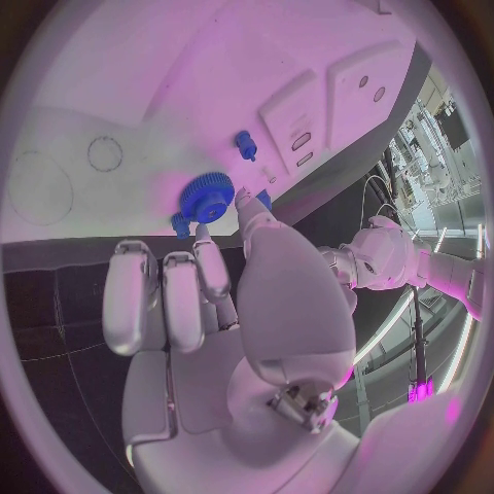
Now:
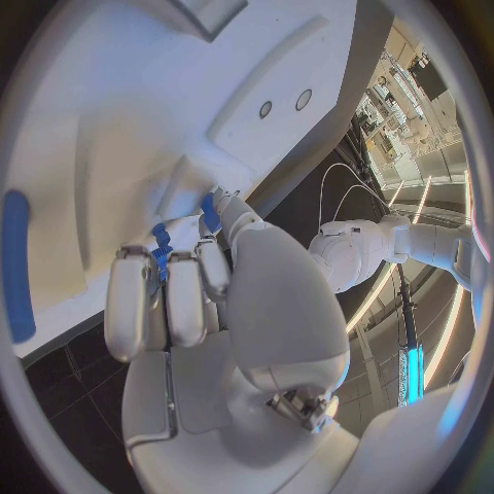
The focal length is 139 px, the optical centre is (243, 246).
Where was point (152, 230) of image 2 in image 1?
[239, 132]
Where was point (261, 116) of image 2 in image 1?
[358, 86]
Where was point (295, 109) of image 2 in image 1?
[371, 99]
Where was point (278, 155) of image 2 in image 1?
[343, 141]
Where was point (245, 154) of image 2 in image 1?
[336, 113]
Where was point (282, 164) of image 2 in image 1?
[338, 157]
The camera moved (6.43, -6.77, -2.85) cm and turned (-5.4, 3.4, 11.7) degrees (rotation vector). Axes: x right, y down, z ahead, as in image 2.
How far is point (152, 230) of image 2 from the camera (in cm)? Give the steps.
Same point in image 1: (239, 132)
Lens distortion: too large to triangulate
Depth: about 11.9 cm
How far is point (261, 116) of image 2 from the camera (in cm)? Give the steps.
Same point in image 1: (358, 86)
Lens distortion: too large to triangulate
Depth: about 9.0 cm
